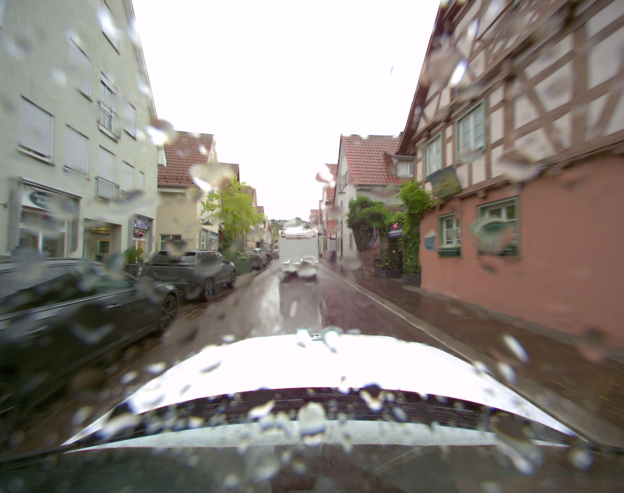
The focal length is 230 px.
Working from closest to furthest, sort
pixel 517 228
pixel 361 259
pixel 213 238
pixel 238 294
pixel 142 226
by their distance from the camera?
pixel 517 228, pixel 238 294, pixel 142 226, pixel 361 259, pixel 213 238

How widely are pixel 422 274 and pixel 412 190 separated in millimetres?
3002

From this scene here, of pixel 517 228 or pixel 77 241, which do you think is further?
pixel 77 241

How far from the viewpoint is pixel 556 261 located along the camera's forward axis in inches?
165

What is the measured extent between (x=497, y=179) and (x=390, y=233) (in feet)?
19.8

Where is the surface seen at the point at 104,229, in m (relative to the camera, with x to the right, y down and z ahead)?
(-9.05, -0.68, 9.95)

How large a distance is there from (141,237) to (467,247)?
13718mm

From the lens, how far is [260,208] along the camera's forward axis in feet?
170

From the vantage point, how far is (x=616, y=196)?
3.42 m

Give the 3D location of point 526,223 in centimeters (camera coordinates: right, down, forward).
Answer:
(424, -44, 471)

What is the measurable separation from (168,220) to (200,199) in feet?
8.99

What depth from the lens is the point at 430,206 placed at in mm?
7543

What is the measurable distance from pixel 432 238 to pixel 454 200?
63.1 inches

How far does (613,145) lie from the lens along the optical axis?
11.1 feet

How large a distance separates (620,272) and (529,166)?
2219 mm

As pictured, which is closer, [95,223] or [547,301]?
[547,301]

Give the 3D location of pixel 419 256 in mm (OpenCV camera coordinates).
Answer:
(3853, 436, 8718)

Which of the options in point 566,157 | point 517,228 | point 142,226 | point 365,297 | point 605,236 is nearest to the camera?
point 605,236

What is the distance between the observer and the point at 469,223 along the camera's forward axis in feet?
20.3

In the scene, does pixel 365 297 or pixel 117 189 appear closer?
pixel 365 297

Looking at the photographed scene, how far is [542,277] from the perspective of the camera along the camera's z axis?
14.5 ft

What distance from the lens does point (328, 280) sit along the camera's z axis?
11.5 meters

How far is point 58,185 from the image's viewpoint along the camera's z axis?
6.97 m
